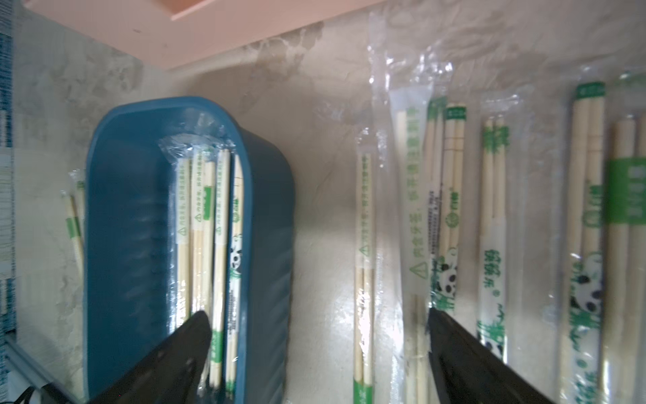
Prompt: What's the depth of the spot at (441, 253) in this frame?
Response: 13.0 cm

Prompt: how far between the spot at (353, 120) and the spot at (507, 211)
Response: 10.1 cm

Prompt: Answer this for the image: the spot at (263, 128) closer to the camera than the spot at (576, 342)? (Y/N)
Response: N

Prompt: Find the distance between the spot at (507, 211) and the camera.
Response: 12.0 cm

Prompt: Depth estimate for the spot at (353, 120), please.
Response: 15.4 cm

Prompt: Find the depth of the spot at (356, 305).
Response: 15.3 cm

Prompt: Judge whether the spot at (101, 225) lies more than 12 cm away from the camera. (Y/N)
Response: Y

